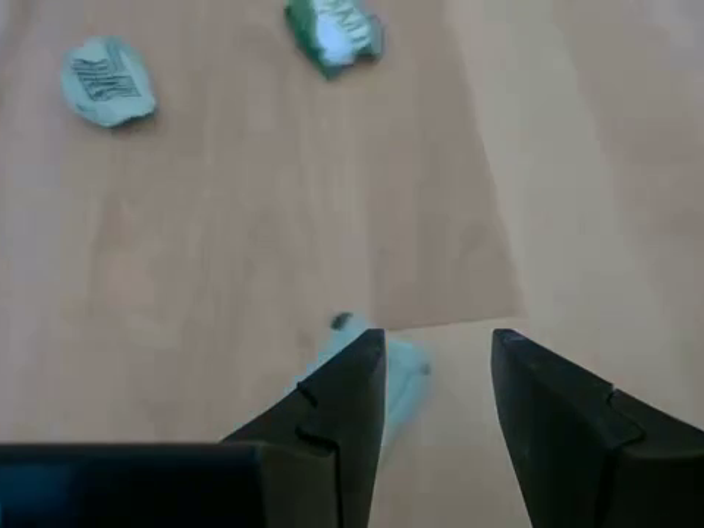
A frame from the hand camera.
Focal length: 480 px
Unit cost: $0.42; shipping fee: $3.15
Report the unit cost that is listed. The unit cost is $0.42.
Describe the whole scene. A light wooden surface is seen from above, with a few small pale blue-green and green items spread out on it. Two black gripper jaws reach in from the bottom, and one of them partly covers a pale blue-green object. The picture is somewhat blurry.
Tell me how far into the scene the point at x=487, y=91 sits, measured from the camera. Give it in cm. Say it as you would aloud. Nineteen centimetres.
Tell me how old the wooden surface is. Can't tell from the photo.
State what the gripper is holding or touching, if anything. The gripper's jaws are open and don't appear to be holding anything.
